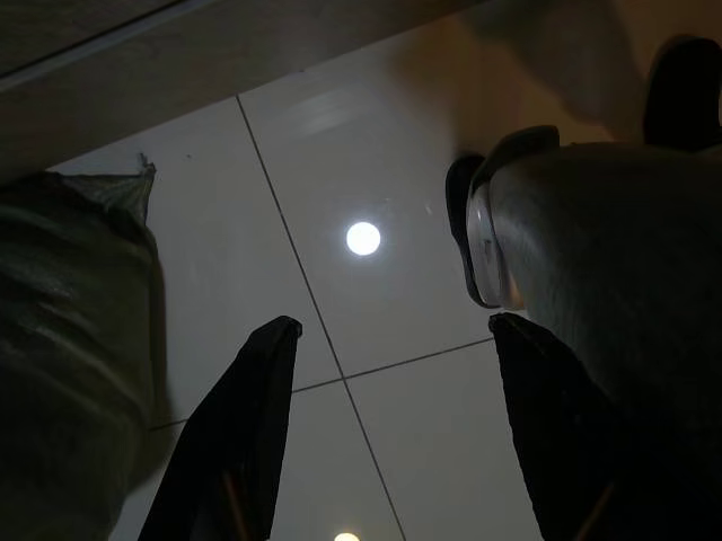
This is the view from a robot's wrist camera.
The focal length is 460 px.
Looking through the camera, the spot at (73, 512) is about 18.2 in away.
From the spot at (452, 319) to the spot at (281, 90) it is 14.8 in.
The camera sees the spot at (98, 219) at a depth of 22.7 in.
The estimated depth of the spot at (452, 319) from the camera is 25.3 in.
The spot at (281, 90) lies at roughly 22.7 in from the camera.
